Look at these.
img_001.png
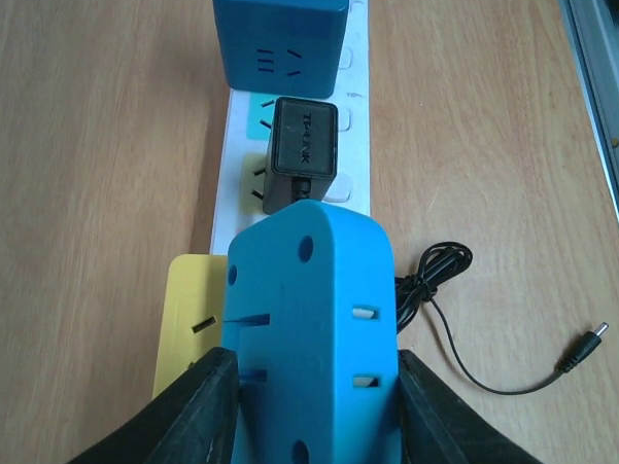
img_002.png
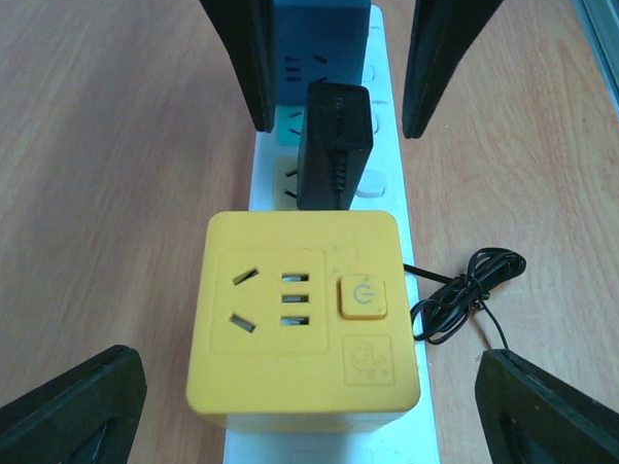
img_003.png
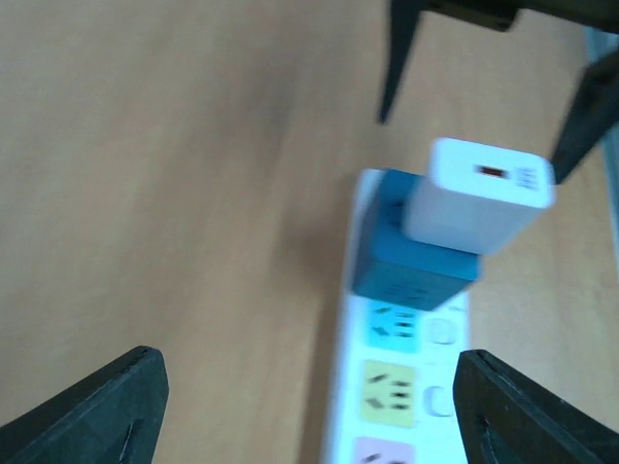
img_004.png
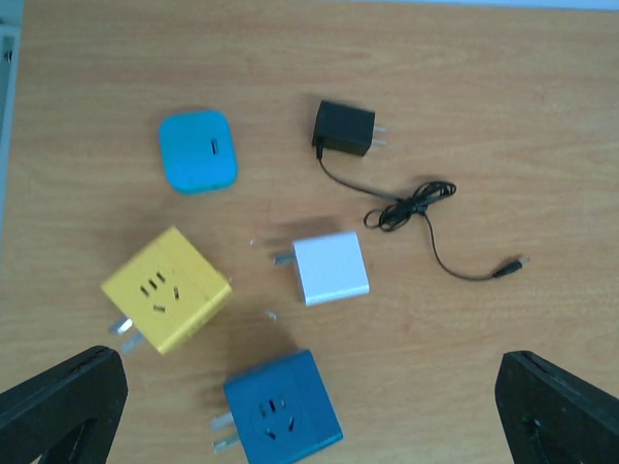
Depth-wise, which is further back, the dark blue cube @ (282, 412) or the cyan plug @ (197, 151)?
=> cyan plug
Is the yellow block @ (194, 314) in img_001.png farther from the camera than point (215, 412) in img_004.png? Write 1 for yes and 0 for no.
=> 0
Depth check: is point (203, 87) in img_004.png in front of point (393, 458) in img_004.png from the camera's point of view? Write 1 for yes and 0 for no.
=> 0
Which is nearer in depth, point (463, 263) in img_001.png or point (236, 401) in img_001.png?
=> point (236, 401) in img_001.png
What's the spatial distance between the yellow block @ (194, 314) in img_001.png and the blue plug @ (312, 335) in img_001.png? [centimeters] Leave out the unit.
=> 5.8
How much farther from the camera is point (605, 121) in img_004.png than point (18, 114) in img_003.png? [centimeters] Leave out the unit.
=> 9.0
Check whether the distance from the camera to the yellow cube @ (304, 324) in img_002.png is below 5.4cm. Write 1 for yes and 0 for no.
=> 0
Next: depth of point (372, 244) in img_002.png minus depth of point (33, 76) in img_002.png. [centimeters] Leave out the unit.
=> -17.0
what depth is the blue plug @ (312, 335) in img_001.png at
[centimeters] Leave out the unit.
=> 8.0
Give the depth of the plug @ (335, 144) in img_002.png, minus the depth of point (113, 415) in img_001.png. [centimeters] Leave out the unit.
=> -4.1
